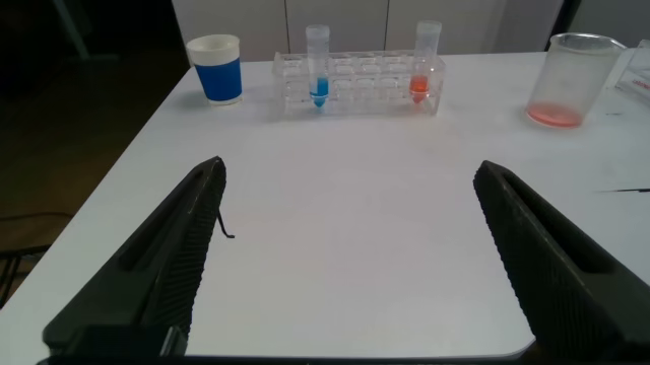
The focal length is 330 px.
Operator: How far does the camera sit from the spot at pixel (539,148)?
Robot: The spot at pixel (539,148) sits about 41.2 centimeters away.
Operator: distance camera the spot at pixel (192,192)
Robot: 9.5 centimeters or so.
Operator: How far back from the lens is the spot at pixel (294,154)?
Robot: Estimated at 41.7 centimeters.
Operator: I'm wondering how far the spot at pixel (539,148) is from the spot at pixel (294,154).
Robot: Close to 31.1 centimeters.
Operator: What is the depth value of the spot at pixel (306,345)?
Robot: I'd estimate 24.0 centimeters.
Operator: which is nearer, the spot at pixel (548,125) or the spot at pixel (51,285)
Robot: The spot at pixel (51,285), I think.
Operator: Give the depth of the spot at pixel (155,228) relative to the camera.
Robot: Looks like 8.2 centimeters.
